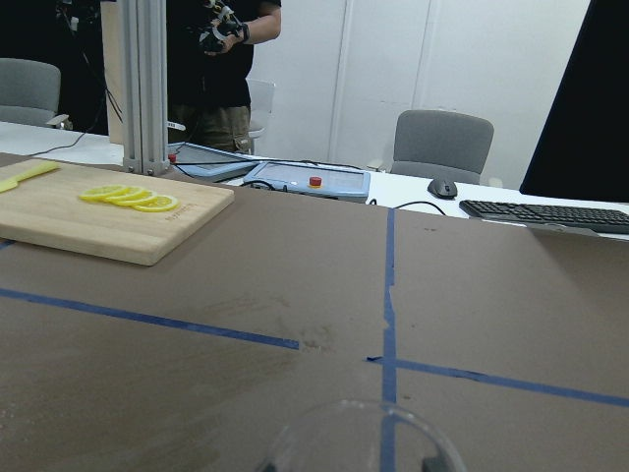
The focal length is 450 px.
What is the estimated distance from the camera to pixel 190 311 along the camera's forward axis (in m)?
0.389

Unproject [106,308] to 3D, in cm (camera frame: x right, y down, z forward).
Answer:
(-17.5, 6.2, 37.9)

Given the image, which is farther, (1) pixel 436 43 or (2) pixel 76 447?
(1) pixel 436 43

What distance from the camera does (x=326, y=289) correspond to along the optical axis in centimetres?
45.1

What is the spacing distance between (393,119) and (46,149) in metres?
1.791

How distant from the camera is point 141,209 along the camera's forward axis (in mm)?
546

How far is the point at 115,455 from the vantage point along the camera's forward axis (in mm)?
248

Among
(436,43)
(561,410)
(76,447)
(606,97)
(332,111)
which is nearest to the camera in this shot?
(76,447)

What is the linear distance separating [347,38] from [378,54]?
186mm

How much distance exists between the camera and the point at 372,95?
2500mm

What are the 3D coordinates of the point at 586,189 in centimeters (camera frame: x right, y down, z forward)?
(44.7, -7.5, 75.0)

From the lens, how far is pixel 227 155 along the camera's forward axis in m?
1.254

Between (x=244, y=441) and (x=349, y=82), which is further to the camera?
(x=349, y=82)

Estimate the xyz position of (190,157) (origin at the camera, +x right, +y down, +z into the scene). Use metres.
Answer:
(-0.328, -0.200, 1.186)

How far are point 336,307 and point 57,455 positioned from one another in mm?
243

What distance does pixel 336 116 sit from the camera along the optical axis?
8.416ft

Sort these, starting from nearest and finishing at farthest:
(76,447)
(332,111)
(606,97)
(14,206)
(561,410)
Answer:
(76,447) < (561,410) < (14,206) < (606,97) < (332,111)

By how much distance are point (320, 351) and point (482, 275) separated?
25.2cm

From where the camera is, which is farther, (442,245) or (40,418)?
(442,245)

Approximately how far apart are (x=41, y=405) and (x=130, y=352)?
0.217 ft

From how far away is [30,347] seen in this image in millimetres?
323

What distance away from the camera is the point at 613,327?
1.432ft

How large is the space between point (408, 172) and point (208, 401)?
6.369ft
